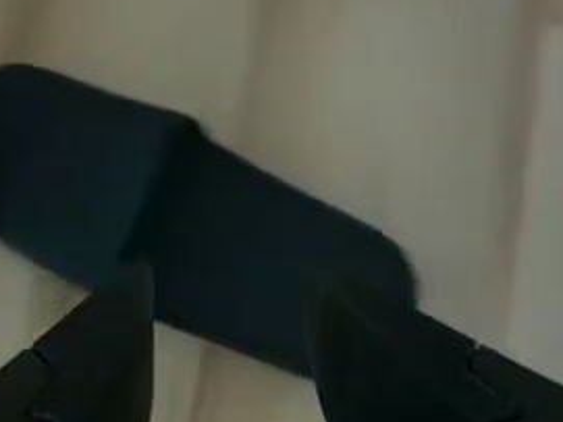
Q: Find the depth of point column 323, row 217. Answer in centimetres. Format: JSON
A: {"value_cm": 32.0}
Q: Tell me the distance from the viewpoint to point column 125, row 129. Answer in centimetres. Format: JSON
A: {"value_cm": 29.4}
Q: please estimate depth for point column 555, row 358
Answer in centimetres. Format: JSON
A: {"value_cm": 34.3}
